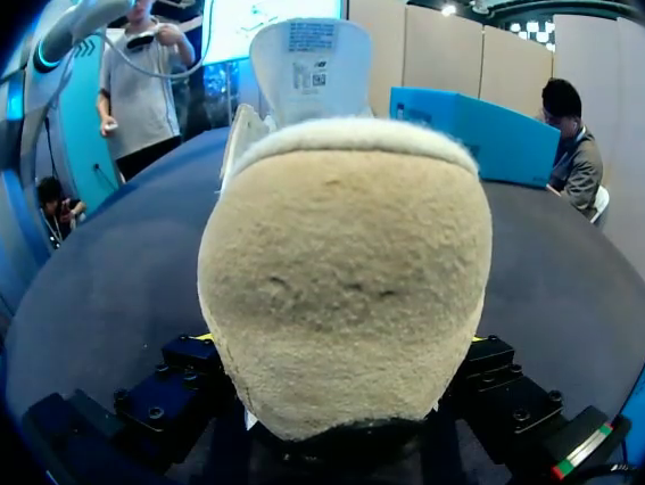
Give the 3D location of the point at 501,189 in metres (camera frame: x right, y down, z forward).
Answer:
(0.302, -0.090, 0.318)

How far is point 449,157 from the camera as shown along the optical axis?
46 millimetres

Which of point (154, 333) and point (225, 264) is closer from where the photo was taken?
point (225, 264)

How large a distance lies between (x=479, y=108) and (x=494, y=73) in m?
2.328

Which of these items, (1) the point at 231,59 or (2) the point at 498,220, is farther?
(1) the point at 231,59

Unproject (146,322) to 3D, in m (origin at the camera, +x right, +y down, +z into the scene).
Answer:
(-0.131, 0.059, 0.134)

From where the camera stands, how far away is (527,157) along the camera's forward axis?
1.030ft

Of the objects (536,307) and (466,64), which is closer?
(536,307)

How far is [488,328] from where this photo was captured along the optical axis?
12.5 centimetres

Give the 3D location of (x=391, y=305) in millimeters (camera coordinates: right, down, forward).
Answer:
(14, 13, 46)

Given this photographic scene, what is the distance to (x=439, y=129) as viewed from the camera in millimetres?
339

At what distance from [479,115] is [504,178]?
0.140m

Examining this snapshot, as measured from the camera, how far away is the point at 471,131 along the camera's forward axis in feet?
0.972

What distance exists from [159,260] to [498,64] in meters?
2.788

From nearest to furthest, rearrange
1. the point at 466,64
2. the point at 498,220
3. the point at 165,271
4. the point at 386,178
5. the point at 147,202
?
the point at 386,178 → the point at 165,271 → the point at 498,220 → the point at 147,202 → the point at 466,64

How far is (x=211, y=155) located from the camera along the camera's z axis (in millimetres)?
470

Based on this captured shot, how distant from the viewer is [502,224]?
227mm

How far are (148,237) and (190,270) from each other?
10.1 cm

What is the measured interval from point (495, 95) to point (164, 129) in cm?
271.3

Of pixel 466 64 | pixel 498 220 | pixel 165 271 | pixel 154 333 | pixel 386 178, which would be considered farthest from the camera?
pixel 466 64

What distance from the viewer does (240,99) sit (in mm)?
1756

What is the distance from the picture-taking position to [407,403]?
0.164 feet

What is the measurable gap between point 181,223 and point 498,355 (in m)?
0.292
